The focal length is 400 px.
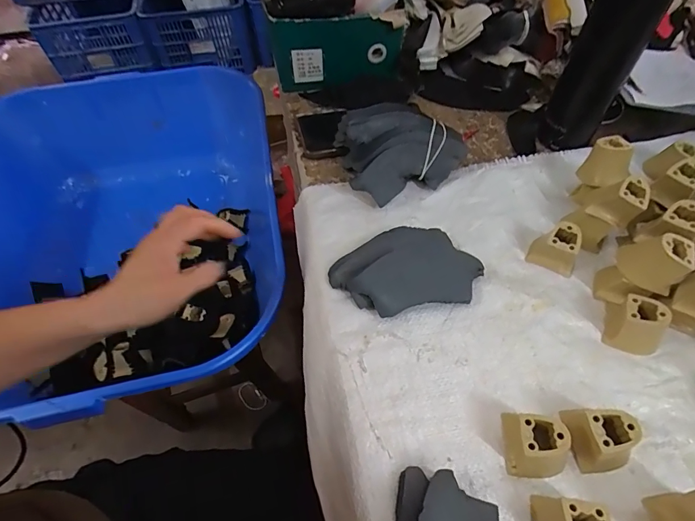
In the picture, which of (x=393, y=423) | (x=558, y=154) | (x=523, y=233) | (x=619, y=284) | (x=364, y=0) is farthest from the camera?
(x=364, y=0)

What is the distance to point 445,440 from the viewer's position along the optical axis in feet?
0.987

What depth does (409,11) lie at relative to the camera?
0.598 metres

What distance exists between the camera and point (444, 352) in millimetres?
343

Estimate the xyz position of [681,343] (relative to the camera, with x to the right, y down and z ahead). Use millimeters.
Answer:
(295, 73, 347)

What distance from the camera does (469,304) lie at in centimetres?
36.8

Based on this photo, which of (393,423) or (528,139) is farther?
(528,139)

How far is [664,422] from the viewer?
0.309 metres

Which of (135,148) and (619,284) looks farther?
(135,148)

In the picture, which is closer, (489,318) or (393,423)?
(393,423)

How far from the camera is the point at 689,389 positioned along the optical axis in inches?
12.67

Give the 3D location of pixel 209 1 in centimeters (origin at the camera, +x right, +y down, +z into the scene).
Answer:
(-58.2, -109.8, 169.7)

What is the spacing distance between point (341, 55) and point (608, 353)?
0.484 m

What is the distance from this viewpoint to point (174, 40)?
1688mm

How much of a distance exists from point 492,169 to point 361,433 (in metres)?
0.330

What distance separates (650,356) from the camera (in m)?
0.341

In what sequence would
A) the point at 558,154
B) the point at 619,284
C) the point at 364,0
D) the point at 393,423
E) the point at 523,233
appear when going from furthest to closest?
1. the point at 364,0
2. the point at 558,154
3. the point at 523,233
4. the point at 619,284
5. the point at 393,423

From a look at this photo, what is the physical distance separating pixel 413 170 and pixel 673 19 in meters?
0.439

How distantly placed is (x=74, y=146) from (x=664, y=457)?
962mm

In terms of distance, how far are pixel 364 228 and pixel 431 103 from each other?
0.262m

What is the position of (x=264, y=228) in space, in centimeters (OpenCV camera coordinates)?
(-15.1, -5.8, 72.4)

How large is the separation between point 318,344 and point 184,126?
0.640 meters

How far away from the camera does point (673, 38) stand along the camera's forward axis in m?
0.538
